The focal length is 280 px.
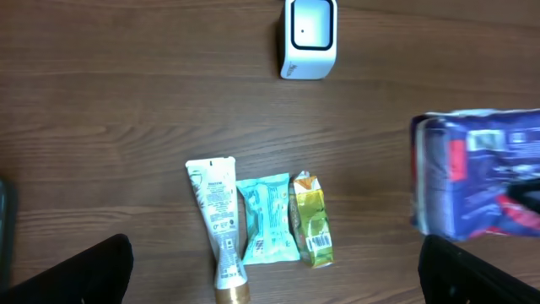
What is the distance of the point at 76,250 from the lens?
0.38 metres

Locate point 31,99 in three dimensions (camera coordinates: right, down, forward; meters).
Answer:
(-0.359, -0.080, 0.406)

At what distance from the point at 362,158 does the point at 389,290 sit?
0.23 metres

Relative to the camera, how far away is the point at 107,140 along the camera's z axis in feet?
1.37

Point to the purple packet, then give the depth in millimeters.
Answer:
(477,172), 241 millimeters

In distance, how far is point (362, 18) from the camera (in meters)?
0.56

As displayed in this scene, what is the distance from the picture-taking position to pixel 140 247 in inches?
15.63

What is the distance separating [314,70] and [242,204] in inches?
10.23

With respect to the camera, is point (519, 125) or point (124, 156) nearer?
point (519, 125)

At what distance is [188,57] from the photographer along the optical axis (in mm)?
469

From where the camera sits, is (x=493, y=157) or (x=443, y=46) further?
(x=443, y=46)

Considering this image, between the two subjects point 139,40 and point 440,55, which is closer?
point 139,40

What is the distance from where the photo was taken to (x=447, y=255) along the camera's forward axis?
7.5cm

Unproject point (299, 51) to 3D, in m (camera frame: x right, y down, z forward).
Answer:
(0.047, -0.164, 0.443)

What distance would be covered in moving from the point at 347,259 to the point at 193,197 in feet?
0.89

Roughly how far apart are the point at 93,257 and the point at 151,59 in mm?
446

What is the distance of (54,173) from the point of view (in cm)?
39.3

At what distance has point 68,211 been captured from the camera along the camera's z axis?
1.270ft
